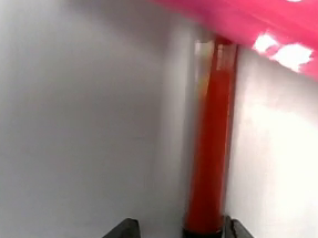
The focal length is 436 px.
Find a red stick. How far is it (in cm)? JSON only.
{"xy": [211, 151], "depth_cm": 13.8}
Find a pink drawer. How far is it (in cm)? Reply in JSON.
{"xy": [309, 29], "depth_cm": 12.4}
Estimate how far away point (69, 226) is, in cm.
14.7
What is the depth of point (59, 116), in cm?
13.4
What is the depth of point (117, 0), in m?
0.12
